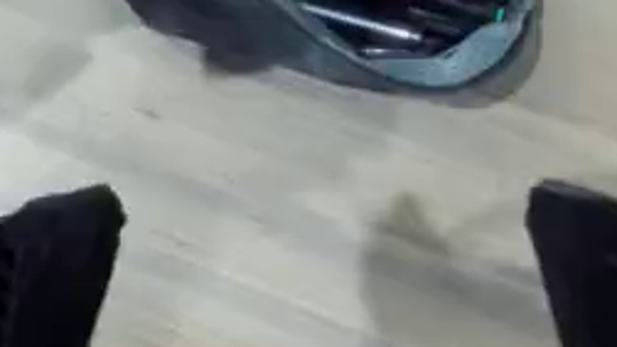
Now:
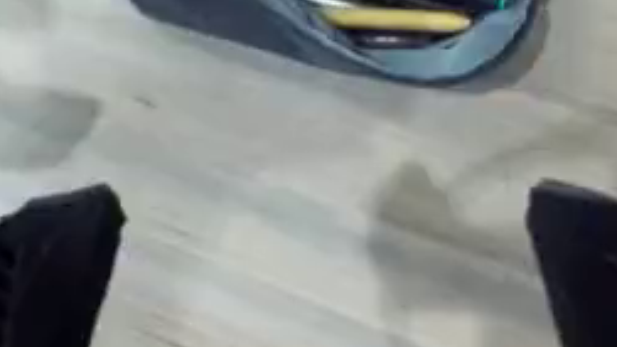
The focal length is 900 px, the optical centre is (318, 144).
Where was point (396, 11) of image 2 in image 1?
[397, 21]
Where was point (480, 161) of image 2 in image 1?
[475, 171]
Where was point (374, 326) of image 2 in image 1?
[372, 335]
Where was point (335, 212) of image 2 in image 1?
[332, 222]
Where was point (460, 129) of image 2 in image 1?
[457, 141]
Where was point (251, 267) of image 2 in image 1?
[250, 276]
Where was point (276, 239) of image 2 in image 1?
[275, 249]
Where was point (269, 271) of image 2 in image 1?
[267, 280]
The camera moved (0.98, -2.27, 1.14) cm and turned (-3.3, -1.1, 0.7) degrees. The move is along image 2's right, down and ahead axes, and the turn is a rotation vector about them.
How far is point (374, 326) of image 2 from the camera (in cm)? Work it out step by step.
In image 1: (372, 335)
Lens distortion: small
Without the rotation = (372, 335) rotated by (3.3, 1.1, -0.7) degrees = (391, 281)
Parallax in y = 281 - 326 = -45 px
Pixels from centre = 281 - 144 = 137 px
Depth = (focal length * move down - pixels from centre * move ahead) / parallax = (900 * (-2.27) - 137 * 1.14) / (-45) = (-2043 - 156.18) / (-45) = -2199.18 / (-45) = 48.9 cm
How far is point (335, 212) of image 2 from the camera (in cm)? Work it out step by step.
In image 1: (332, 222)
Lens distortion: small
Without the rotation = (332, 222) rotated by (3.3, 1.1, -0.7) degrees = (350, 170)
Parallax in y = 170 - 212 = -42 px
Pixels from centre = 170 - 144 = 26 px
Depth = (focal length * move down - pixels from centre * move ahead) / parallax = (900 * (-2.27) - 26 * 1.14) / (-42) = (-2043 - 29.64) / (-42) = -2072.64 / (-42) = 49.3 cm
